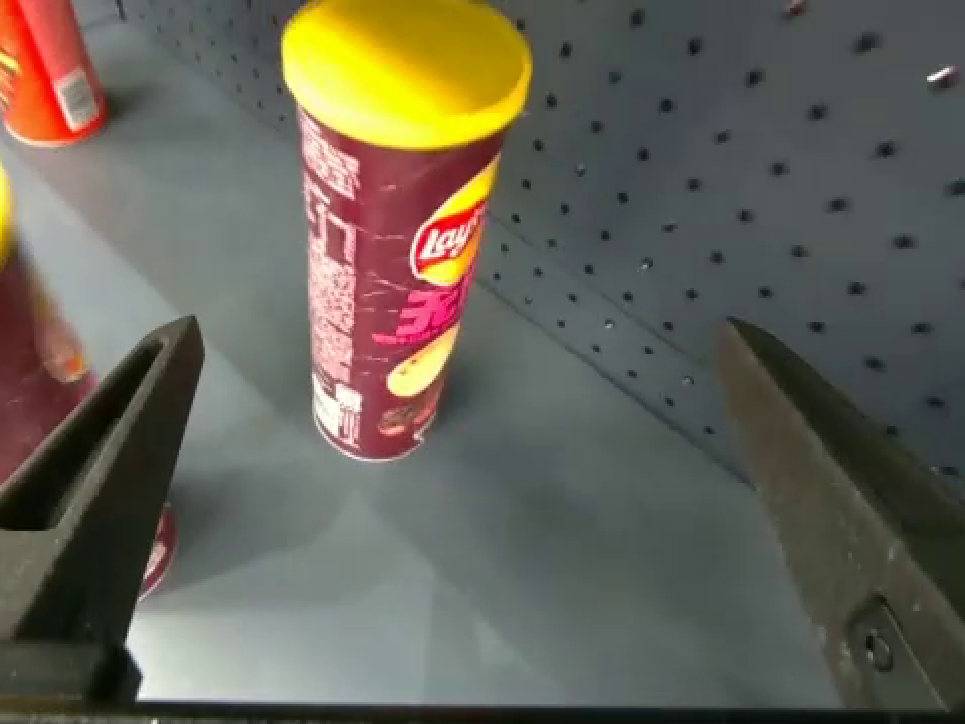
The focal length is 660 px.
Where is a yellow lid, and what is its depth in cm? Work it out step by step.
Location: (407, 69)
Opposite edges: (284, 74), (529, 74)
Apparent size = 529 - 284 = 245 px
Real size: about 6.6 cm
Distance = focal length * real size / apparent size = 660 * 6.6 / 245 = 17.8 cm
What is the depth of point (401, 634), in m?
0.292
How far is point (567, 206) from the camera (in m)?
0.339
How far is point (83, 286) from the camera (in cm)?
38.5
